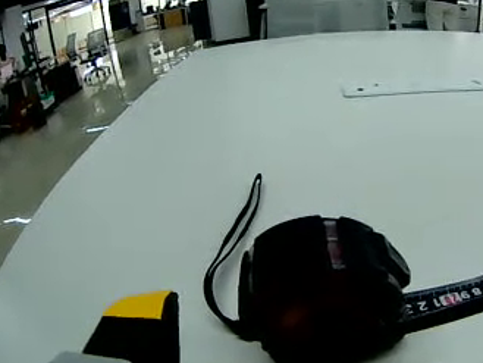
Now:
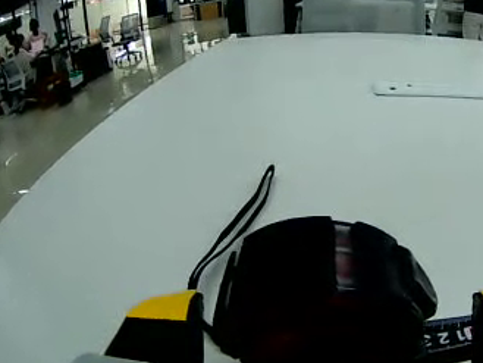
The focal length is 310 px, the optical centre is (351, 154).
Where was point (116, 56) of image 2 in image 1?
[85, 73]
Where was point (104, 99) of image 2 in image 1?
[78, 118]
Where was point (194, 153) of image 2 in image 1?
[185, 169]
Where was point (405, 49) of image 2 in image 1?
[370, 46]
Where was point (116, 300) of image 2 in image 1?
hidden
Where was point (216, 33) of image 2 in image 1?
[181, 40]
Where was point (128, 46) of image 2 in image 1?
[96, 62]
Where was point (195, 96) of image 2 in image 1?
[176, 112]
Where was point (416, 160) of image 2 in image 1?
[386, 156]
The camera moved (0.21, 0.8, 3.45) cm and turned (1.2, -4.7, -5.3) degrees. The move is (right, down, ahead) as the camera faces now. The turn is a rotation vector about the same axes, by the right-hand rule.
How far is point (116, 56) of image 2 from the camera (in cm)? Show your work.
In image 1: (85, 73)
Lens distortion: too large to triangulate
Estimated depth ≈ 386.7 cm
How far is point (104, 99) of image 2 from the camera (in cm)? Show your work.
In image 1: (78, 118)
Lens distortion: too large to triangulate
Estimated depth ≈ 256.6 cm
